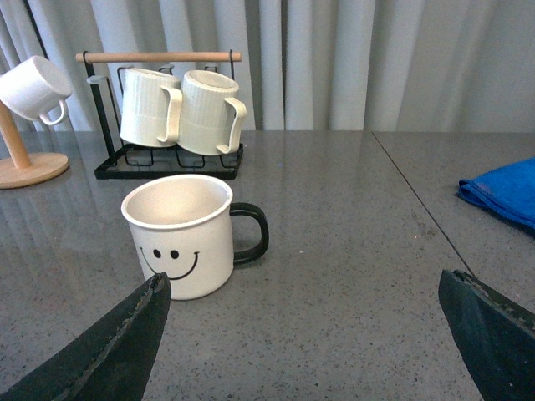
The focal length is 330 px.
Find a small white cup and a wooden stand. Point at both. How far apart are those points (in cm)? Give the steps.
Small white cup: pixel (153, 95), depth ≈ 45.2 cm
Wooden stand: pixel (21, 170), depth ≈ 53.9 cm
Gap across the image ≈ 26.4 cm
Depth gap = 53.9 − 45.2 = 8.7 cm
Total distance = √(gap across the image² + depth gap²) = √(26.4² + 8.7²) = 27.8 cm
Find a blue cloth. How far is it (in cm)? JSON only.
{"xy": [504, 190], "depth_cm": 42.6}
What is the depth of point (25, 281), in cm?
32.5
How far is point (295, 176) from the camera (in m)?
0.531
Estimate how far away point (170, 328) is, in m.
0.277
